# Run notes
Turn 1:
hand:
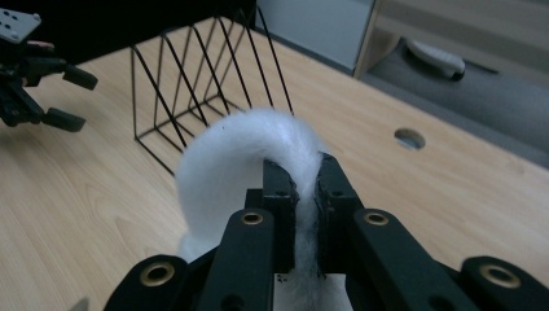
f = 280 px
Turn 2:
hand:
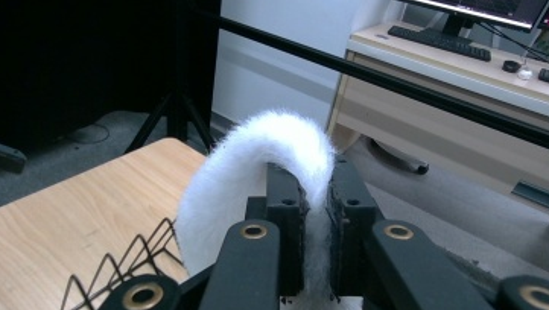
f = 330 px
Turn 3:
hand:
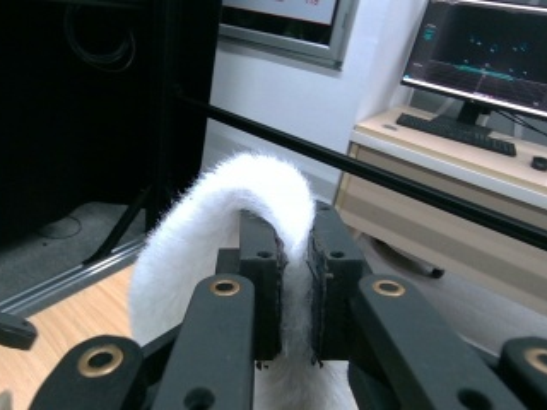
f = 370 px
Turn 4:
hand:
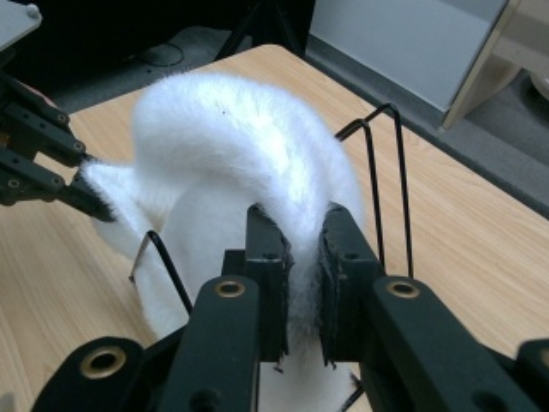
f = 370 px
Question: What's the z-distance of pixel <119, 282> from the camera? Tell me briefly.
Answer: 32.2 cm.

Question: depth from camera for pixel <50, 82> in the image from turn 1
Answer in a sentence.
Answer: I'd say 49.3 cm.

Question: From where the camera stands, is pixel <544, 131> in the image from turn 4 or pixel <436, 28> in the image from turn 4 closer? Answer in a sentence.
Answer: Pixel <436, 28> in the image from turn 4 is closer.

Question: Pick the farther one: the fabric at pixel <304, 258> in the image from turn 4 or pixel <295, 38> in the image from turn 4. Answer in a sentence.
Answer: It's pixel <295, 38> in the image from turn 4.

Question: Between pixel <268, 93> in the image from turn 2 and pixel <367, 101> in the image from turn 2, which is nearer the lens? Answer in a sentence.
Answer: Pretty sure it's pixel <367, 101> in the image from turn 2.

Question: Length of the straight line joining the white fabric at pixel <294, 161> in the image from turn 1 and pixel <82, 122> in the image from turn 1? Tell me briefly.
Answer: roughly 35.4 cm

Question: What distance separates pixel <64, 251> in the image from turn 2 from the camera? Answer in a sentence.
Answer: I'd estimate 49.1 cm.

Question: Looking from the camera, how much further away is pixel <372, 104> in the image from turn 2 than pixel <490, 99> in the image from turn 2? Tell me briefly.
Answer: About 29.6 cm further away.

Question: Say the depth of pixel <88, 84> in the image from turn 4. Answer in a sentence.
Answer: The depth is 151.3 cm.

